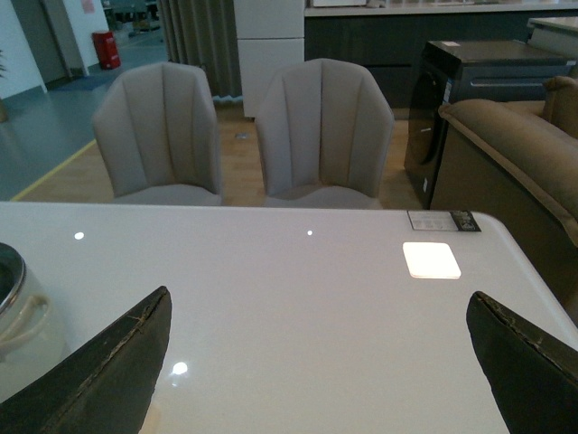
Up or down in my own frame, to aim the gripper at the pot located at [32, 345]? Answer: Down
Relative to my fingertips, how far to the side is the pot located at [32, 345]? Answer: Left: 283 mm
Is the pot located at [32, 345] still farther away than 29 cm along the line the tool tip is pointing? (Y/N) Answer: N
